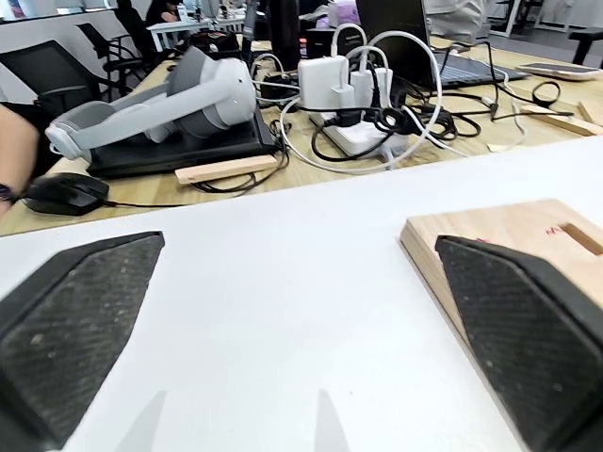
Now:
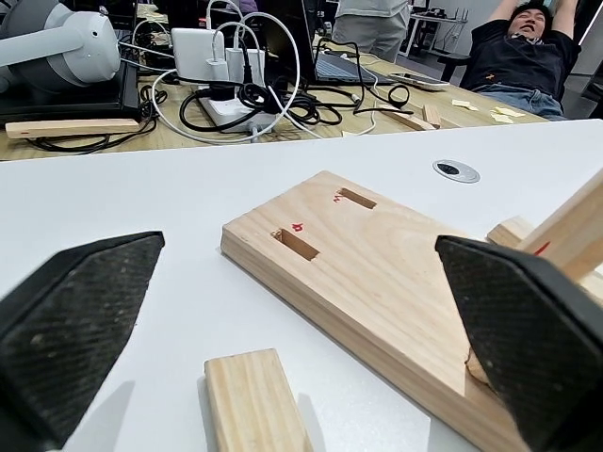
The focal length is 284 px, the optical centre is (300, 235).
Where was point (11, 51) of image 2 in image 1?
[177, 106]
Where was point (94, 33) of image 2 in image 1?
[240, 80]
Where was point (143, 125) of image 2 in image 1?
[280, 161]
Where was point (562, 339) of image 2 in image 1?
on the gripper
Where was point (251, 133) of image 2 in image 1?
[384, 158]
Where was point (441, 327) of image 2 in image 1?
out of view
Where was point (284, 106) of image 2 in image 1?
[424, 127]
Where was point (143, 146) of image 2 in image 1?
[285, 182]
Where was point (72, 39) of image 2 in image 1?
[222, 89]
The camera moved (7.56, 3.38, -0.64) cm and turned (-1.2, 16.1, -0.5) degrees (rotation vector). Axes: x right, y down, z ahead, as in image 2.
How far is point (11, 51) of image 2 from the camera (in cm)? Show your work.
Same point in image 1: (177, 106)
Lens distortion: too large to triangulate
Depth ≈ 32.3 cm
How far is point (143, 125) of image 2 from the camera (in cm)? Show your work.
Same point in image 1: (280, 161)
Lens distortion: small
Without the rotation = (280, 161) rotated by (1.2, -16.1, 0.5) degrees = (196, 149)
Shift in x = 196 - 143 = 53 px
Pixels from centre = 196 - 300 = -104 px
Depth = (focal length · move right - pixels from centre · move ahead) / shift = (284 · 7.56 - (-104) · (-0.64)) / 53 = (2147.04 - 66.56) / 53 = 2080.48 / 53 = 39.3 cm
